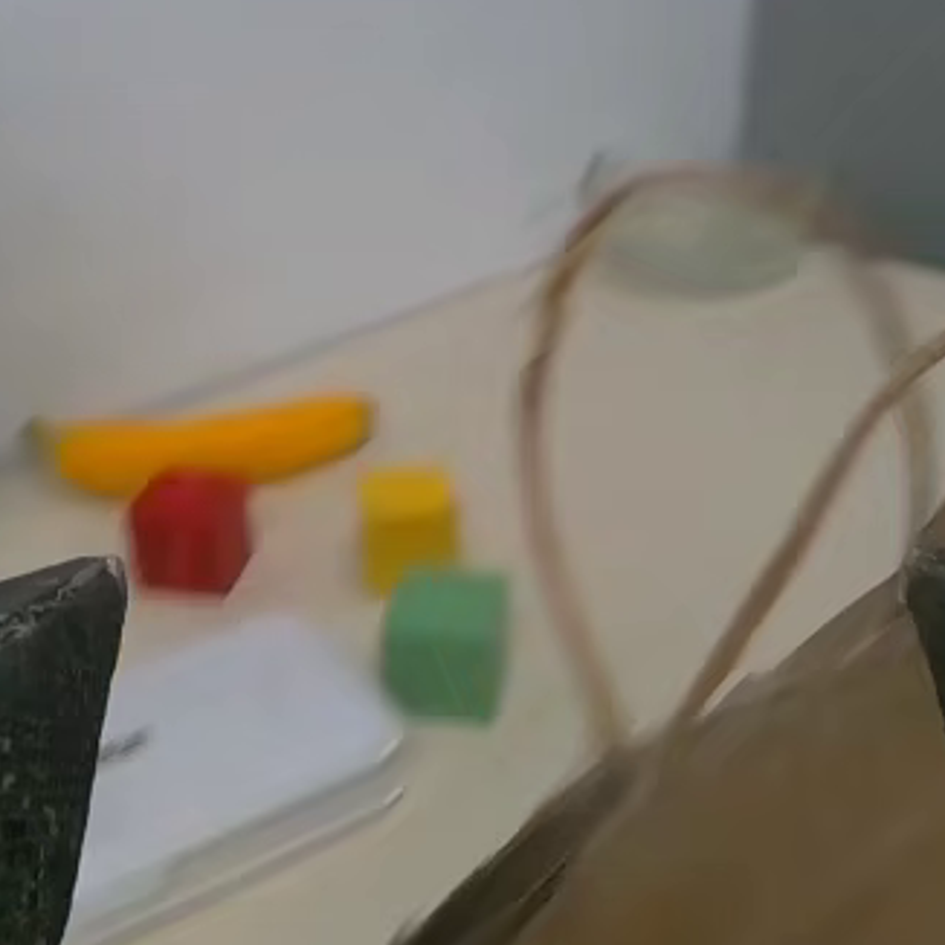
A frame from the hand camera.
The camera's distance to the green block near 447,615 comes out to 41 cm.
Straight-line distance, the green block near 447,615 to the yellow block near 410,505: 8 cm.
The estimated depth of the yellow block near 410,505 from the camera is 48 cm.
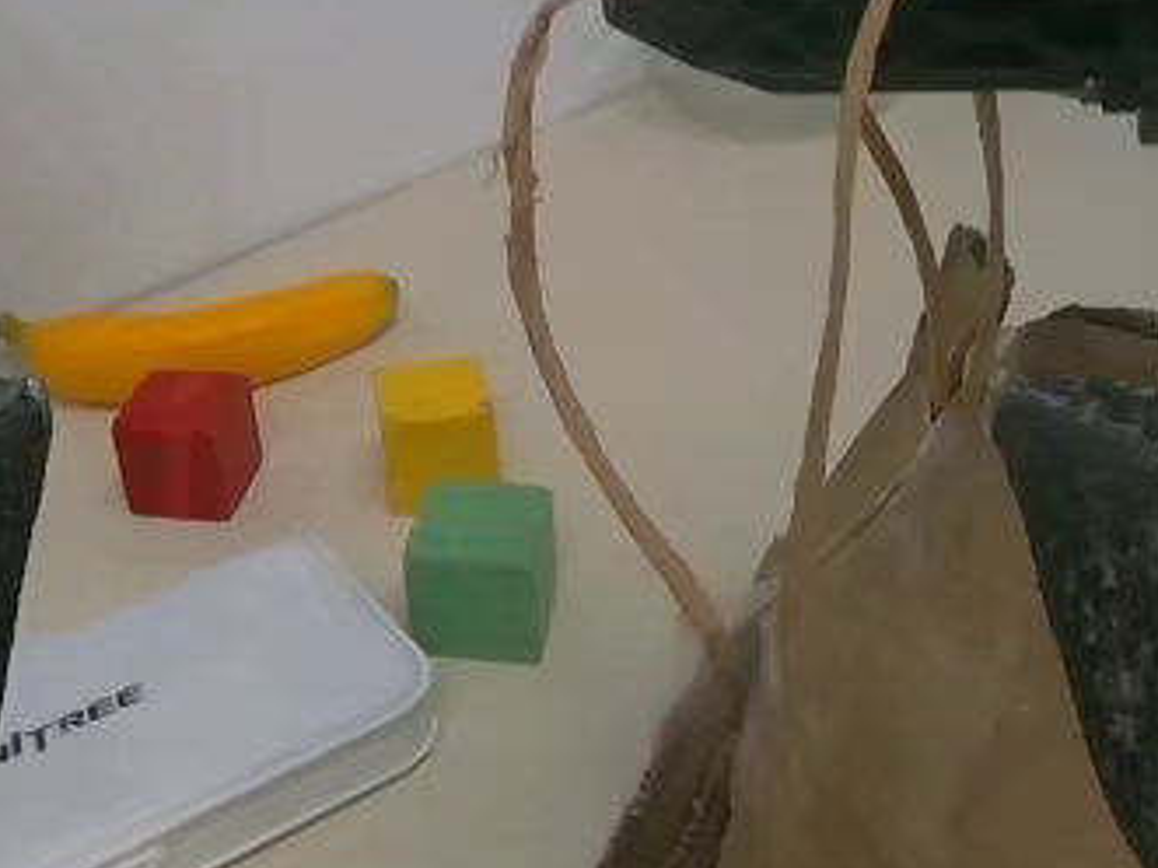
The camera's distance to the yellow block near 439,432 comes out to 50 cm.
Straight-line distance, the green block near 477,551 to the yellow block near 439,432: 8 cm.
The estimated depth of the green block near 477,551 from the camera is 43 cm.
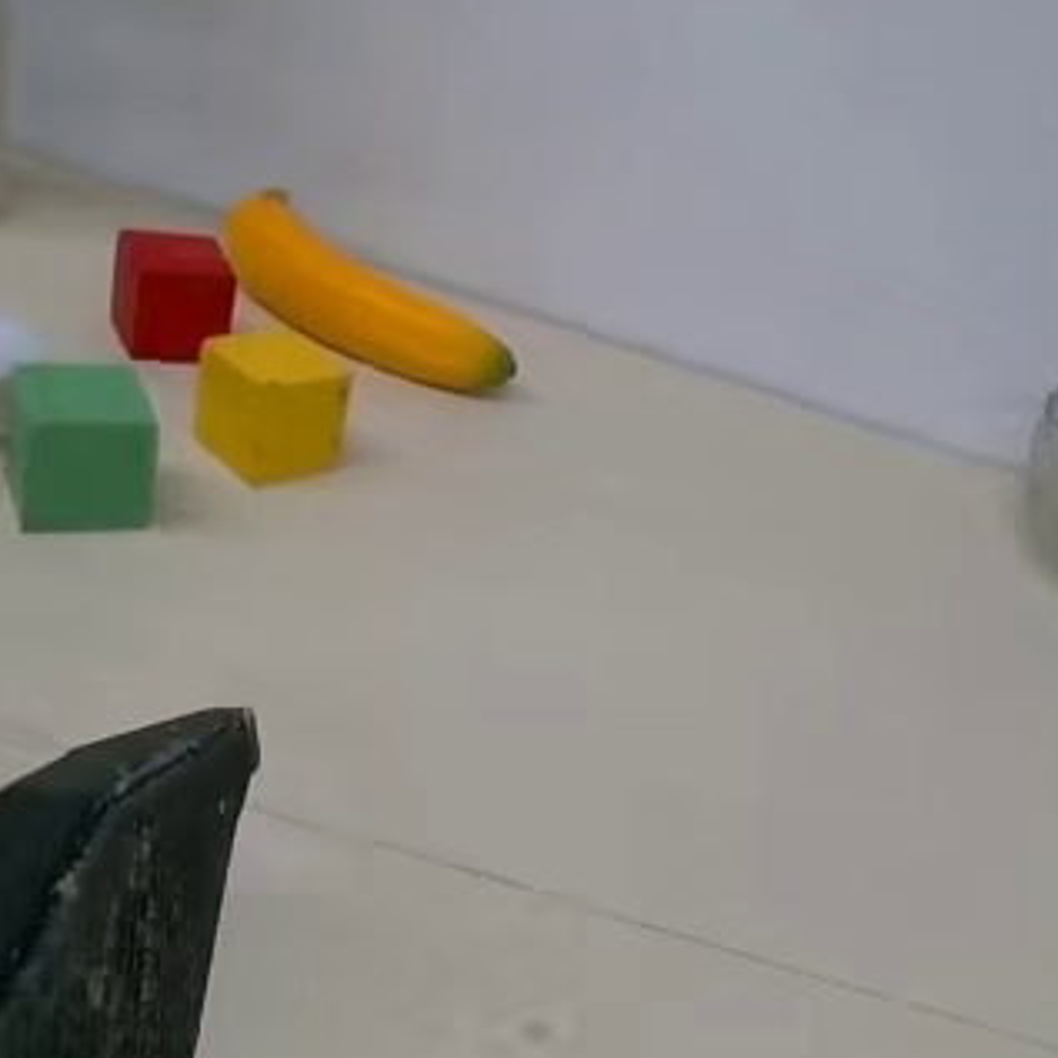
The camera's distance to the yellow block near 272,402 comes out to 47 cm.
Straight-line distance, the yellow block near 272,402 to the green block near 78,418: 8 cm.
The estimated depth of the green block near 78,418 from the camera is 41 cm.
